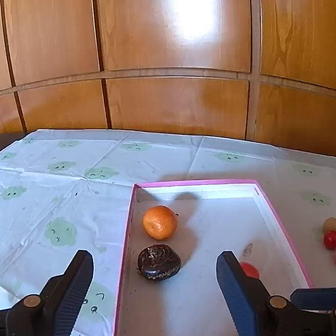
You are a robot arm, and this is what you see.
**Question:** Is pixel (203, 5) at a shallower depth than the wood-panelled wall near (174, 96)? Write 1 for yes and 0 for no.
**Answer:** 1

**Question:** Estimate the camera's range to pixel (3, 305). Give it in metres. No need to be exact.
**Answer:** 0.19 metres

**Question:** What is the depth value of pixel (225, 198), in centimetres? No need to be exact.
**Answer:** 35 centimetres

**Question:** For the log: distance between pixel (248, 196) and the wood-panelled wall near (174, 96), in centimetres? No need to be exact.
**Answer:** 33 centimetres

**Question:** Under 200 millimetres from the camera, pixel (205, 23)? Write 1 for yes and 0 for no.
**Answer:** 0

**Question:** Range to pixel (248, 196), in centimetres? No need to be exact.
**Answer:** 35 centimetres

